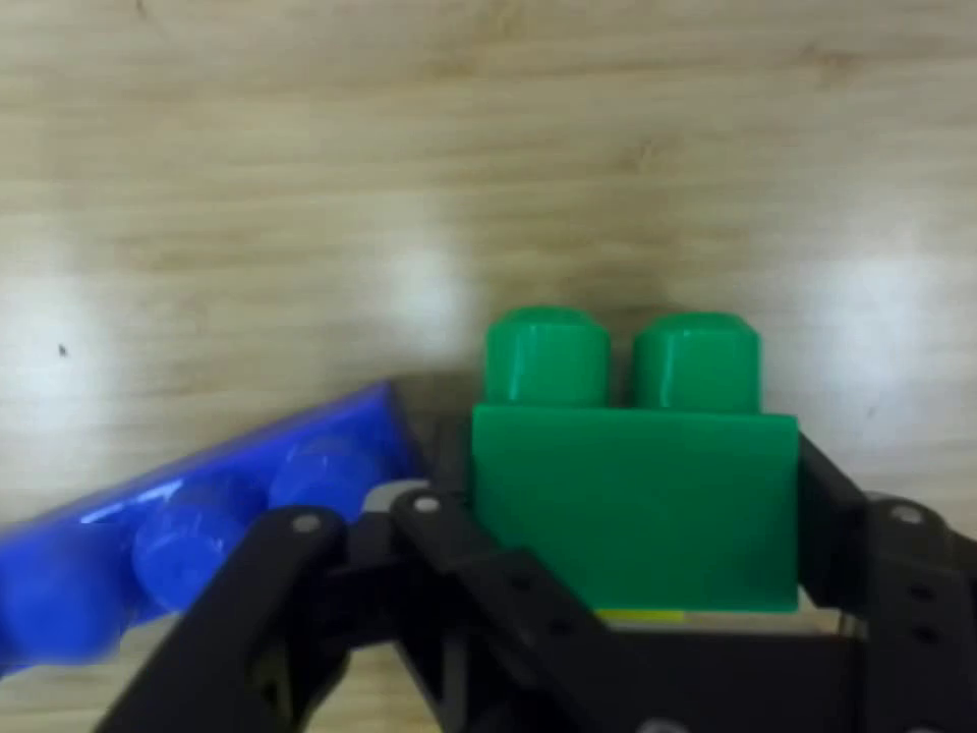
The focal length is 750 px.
Is the measured width of the green block at (644, 495) below 1 in? (yes/no)
No
Reply with right or left: which side of the green block at (644, 495) is the four-studded blue block at (34, 597) on in the image?
left
